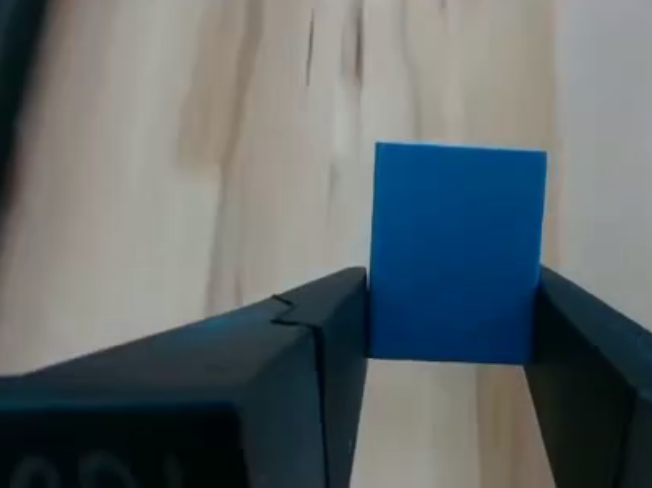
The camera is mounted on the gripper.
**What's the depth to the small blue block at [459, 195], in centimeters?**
9.8 cm

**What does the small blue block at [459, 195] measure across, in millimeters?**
31 mm

